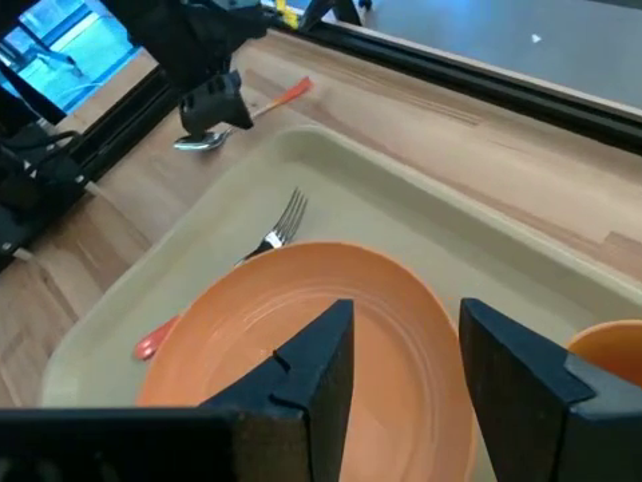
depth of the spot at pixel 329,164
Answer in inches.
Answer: 16.9in
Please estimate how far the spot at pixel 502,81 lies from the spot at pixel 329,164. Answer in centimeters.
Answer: 18.0cm
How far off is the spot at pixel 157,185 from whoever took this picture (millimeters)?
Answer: 528mm
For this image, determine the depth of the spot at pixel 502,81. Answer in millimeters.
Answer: 387mm
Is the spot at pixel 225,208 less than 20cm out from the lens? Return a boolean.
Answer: false
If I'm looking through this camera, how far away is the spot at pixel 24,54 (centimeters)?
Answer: 302.9cm
